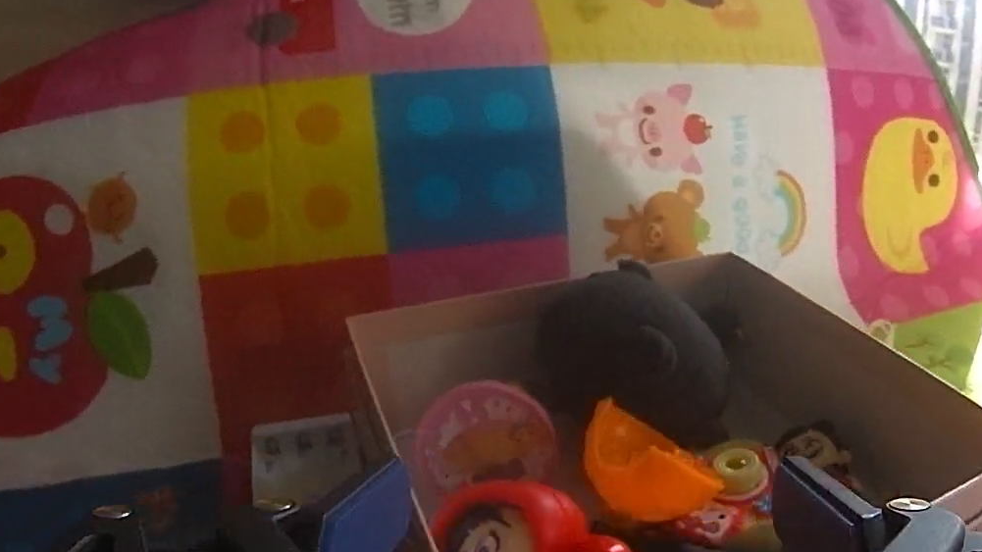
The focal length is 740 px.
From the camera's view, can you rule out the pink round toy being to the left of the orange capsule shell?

No.

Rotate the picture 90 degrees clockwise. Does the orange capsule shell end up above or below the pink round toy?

Below.

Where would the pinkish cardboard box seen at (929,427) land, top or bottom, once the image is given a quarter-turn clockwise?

Bottom.

